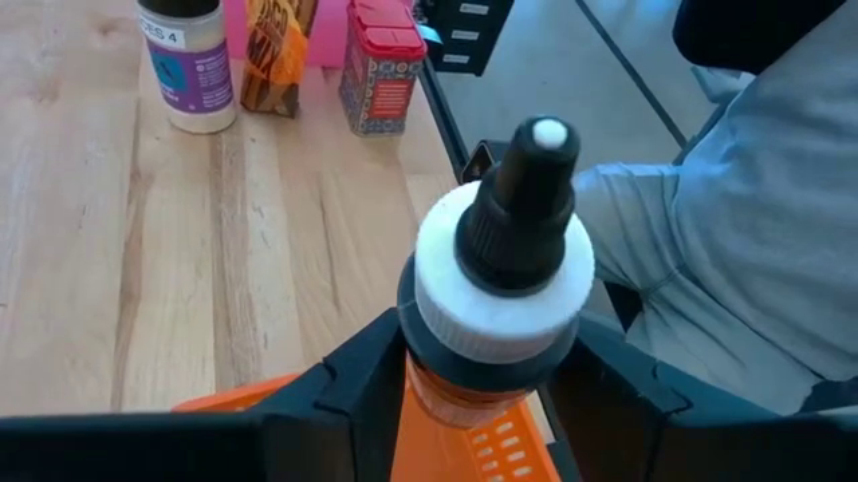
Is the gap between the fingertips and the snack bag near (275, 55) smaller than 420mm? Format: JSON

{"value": true}

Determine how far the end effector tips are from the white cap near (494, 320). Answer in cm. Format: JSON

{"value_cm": 4.1}

